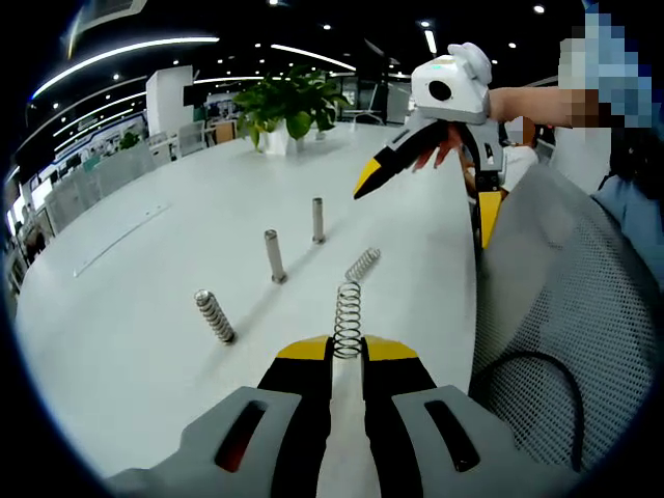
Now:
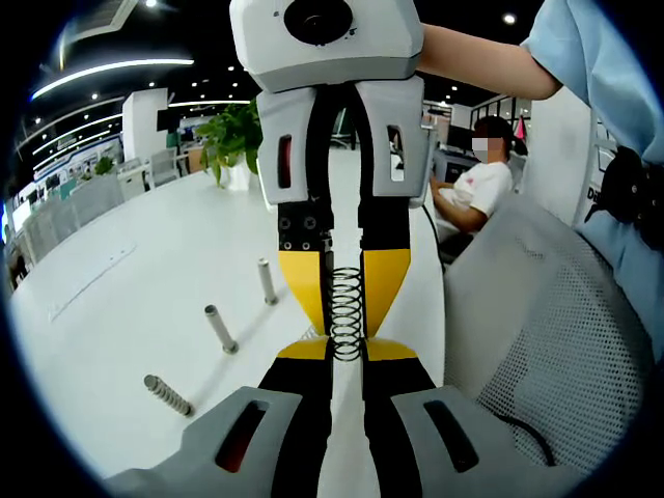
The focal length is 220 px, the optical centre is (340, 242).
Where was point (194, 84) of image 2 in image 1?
[220, 61]
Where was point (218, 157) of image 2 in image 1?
[256, 122]
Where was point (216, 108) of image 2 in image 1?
[242, 84]
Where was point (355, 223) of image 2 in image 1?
[392, 185]
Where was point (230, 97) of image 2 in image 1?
[257, 73]
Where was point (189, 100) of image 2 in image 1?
[214, 76]
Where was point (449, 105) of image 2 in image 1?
hidden
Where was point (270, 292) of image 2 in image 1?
[319, 230]
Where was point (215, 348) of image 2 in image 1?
[262, 280]
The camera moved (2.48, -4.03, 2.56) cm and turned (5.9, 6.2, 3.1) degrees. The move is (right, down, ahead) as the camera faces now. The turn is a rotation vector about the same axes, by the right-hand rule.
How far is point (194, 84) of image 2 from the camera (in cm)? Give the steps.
Same point in image 1: (220, 61)
Lens distortion: too large to triangulate
Estimated depth ≈ 340.4 cm
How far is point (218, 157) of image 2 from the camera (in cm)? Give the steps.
Same point in image 1: (256, 122)
Lens distortion: too large to triangulate
Estimated depth ≈ 55.9 cm
